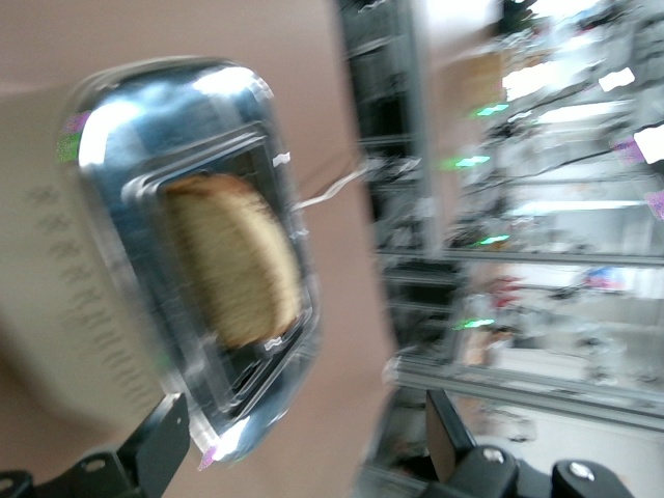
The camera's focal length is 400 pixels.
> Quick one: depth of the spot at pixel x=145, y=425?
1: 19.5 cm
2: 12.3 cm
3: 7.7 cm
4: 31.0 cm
2
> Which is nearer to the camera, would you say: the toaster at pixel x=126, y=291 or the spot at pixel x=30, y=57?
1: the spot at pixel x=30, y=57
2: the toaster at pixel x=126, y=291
2
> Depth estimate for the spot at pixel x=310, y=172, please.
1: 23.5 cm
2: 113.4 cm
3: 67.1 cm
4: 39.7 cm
3
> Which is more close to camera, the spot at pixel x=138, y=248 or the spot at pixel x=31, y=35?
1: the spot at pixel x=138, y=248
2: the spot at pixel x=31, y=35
1
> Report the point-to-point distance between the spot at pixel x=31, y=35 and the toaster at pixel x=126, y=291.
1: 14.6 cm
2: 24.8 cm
2
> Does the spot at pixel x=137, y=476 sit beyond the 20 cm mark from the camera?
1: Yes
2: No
2
